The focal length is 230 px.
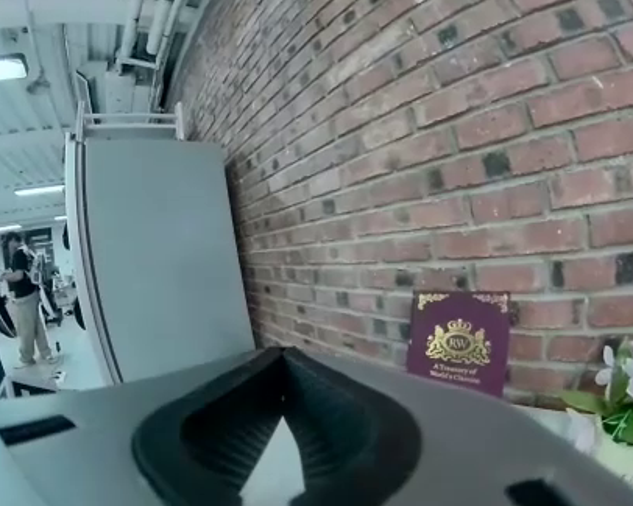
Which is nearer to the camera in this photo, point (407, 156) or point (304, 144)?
point (407, 156)

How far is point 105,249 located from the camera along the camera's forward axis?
1.731 feet

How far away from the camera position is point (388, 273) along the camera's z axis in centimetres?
48.7

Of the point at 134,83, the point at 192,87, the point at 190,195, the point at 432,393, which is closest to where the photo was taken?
the point at 432,393

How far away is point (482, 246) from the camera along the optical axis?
1.139ft

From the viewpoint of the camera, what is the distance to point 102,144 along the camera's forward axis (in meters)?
0.502

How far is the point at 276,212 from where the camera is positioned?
0.727m

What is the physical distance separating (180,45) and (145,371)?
2.177 m

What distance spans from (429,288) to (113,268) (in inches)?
32.14

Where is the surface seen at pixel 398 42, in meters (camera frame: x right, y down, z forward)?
(0.170, -0.391, 0.341)

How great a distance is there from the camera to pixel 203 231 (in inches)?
29.45

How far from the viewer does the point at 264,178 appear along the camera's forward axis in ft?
2.437

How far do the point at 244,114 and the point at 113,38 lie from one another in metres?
1.766

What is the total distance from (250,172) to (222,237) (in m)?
0.263

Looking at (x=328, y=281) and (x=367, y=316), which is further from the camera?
(x=328, y=281)

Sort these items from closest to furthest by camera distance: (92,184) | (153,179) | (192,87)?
(92,184), (153,179), (192,87)

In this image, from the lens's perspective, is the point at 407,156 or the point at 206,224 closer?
the point at 407,156

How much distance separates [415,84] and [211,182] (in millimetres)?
703

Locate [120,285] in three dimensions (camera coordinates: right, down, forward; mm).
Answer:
(-578, 112, 559)

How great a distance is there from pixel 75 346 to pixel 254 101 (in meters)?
2.675

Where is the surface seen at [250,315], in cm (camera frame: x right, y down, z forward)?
(-29.3, 28.6, 102.0)

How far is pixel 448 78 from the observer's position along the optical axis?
1.019 ft

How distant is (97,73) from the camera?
1.083 metres
